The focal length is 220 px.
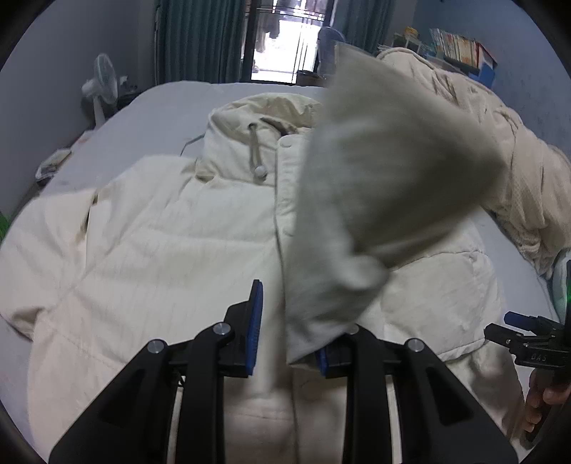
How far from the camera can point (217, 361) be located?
0.203ft

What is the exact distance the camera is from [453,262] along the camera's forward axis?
0.710ft

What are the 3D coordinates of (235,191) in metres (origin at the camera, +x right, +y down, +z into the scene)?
(-0.056, -0.048, 0.245)

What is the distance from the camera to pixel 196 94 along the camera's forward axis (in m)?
0.590

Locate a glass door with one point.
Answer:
(286, 39)

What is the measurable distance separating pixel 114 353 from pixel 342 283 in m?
0.166

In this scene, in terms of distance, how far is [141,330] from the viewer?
125mm

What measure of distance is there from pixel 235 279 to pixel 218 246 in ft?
0.125

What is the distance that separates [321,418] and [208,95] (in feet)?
2.648

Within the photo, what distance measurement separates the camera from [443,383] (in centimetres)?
4.4

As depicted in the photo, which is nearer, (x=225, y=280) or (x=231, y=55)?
(x=225, y=280)

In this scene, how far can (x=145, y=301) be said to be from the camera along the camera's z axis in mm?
142

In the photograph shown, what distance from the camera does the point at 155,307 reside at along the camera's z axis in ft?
0.465

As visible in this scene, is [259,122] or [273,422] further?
[259,122]

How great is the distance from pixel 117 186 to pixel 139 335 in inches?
7.24

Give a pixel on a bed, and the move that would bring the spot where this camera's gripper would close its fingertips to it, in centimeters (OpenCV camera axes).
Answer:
[171,104], offset (-34.3, -43.2, 39.1)

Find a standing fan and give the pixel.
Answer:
(102, 86)

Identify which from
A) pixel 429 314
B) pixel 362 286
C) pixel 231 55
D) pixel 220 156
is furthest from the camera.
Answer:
pixel 231 55

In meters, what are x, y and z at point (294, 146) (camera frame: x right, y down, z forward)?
(0.014, -0.112, 0.266)

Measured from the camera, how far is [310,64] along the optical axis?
1883 millimetres
